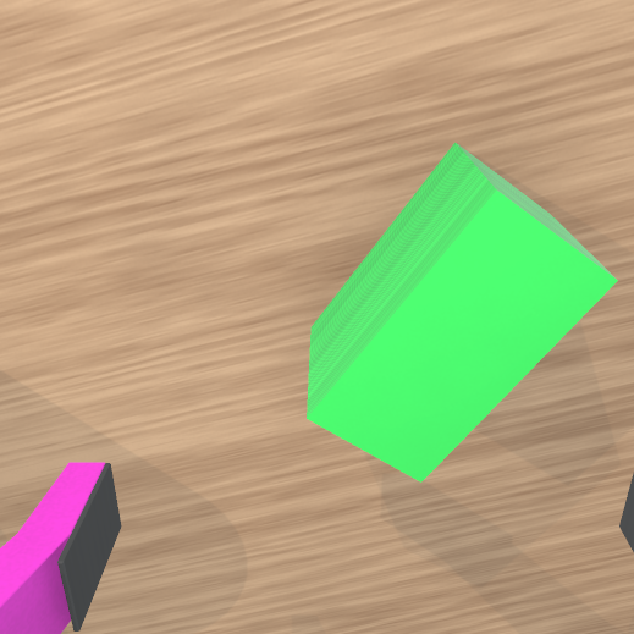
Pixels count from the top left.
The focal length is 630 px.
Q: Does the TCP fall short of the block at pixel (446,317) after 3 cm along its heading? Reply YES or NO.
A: NO.
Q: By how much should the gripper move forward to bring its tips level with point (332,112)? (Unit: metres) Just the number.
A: 0.058
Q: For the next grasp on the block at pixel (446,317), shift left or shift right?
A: right
